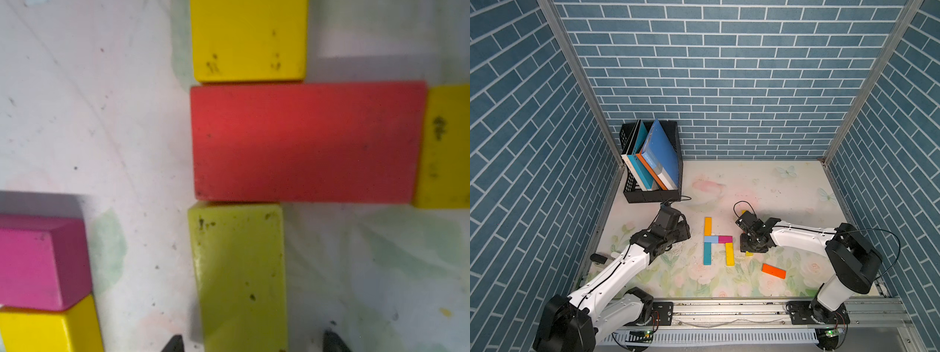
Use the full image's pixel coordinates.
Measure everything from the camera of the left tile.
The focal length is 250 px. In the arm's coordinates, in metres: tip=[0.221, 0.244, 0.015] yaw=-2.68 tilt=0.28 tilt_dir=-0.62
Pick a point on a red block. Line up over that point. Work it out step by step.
Red block: pixel (304, 141)
Spot straight below the gripper: (246, 341)
Offset right in the image: about 0.017 m
Offset up in the image: about 0.070 m
Image right, in the arm's axes = (cos(yaw), sin(yaw)) = (cos(-2.68), sin(-2.68)) = (-0.895, -0.445)
Image up, in the arm's axes = (-sin(yaw), cos(yaw)) = (0.445, -0.895)
Move = offset right * image right + offset up * image up = 0.017 * (-0.895, -0.445) + 0.070 * (0.445, -0.895) = (0.016, -0.070) m
Goal = tip + move = (0.221, 0.244) + (0.016, -0.070) = (0.237, 0.174) m
Length of the move = sqrt(0.016^2 + (-0.070)^2) = 0.072 m
Lined up before the move (within 0.02 m)? 0.072 >= 0.02, so no
